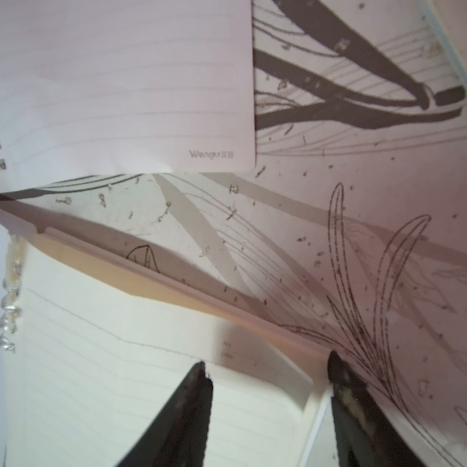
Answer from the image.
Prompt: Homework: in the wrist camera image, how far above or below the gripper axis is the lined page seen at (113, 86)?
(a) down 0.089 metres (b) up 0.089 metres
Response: (b) up 0.089 metres

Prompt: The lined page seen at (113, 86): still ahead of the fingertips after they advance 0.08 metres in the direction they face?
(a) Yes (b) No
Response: (b) No

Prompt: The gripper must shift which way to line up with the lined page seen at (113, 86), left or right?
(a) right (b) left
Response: (b) left

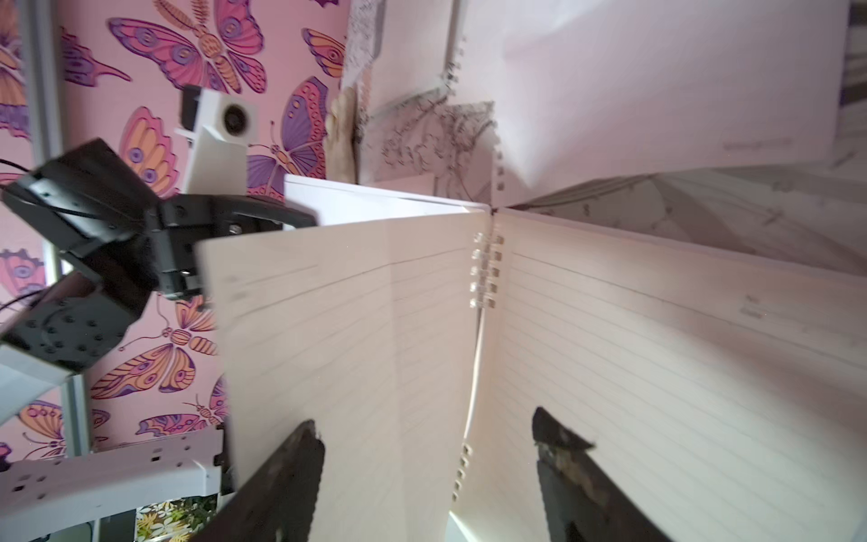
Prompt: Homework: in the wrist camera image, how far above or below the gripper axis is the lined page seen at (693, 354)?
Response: Up 0.007 metres

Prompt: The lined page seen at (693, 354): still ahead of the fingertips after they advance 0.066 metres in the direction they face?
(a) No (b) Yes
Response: (a) No

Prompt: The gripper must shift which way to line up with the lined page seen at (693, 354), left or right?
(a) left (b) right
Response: (b) right

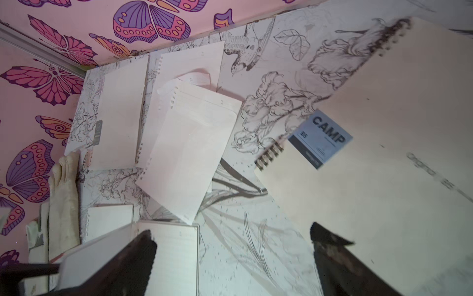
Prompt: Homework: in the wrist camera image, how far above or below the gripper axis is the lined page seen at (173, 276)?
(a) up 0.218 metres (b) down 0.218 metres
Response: (b) down 0.218 metres

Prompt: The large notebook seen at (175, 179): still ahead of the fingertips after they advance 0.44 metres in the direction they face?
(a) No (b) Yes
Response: (a) No

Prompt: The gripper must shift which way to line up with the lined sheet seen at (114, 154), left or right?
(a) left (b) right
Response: (a) left

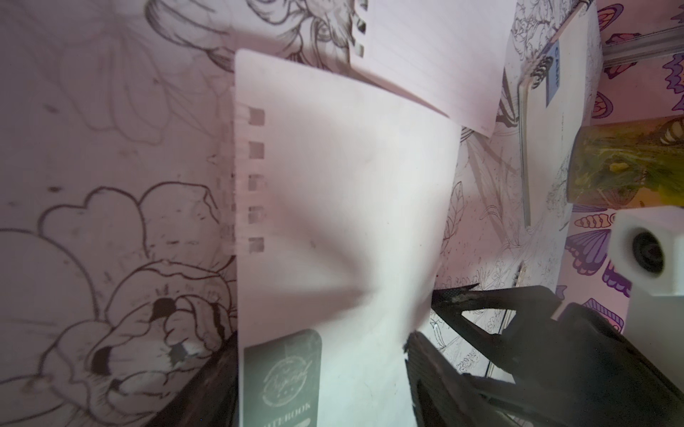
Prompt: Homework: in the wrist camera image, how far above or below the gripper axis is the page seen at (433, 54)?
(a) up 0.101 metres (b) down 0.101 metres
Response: (a) up 0.101 metres

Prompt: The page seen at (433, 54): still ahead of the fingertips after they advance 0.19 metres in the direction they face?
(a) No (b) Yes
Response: (a) No

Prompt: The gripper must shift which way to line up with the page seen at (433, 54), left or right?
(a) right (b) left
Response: (a) right

